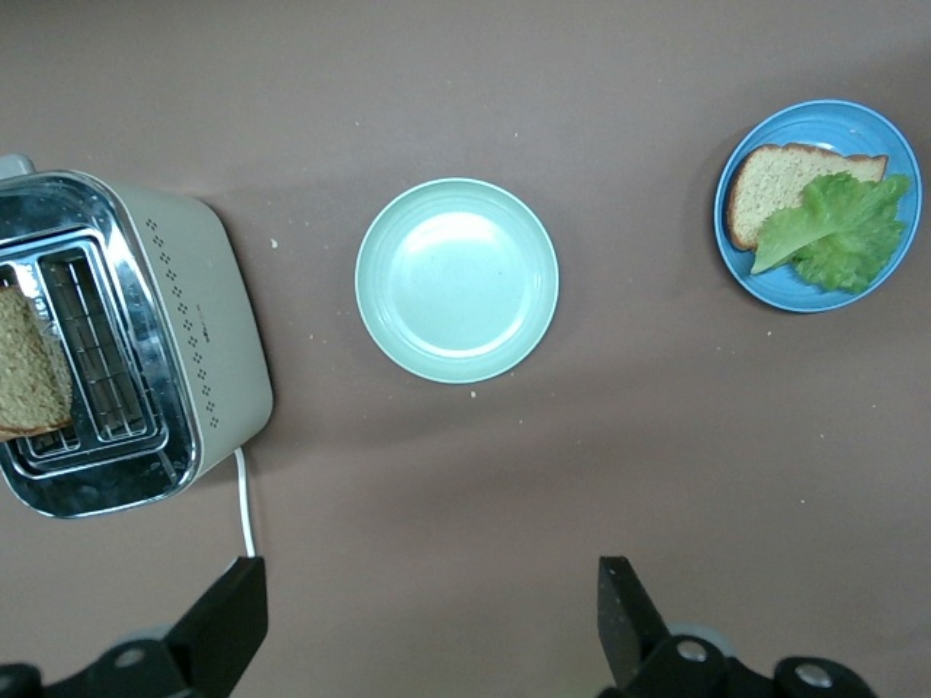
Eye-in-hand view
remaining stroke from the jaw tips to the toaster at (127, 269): 23.7 cm
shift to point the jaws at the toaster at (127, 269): 23.1 cm to the left, 10.2 cm up
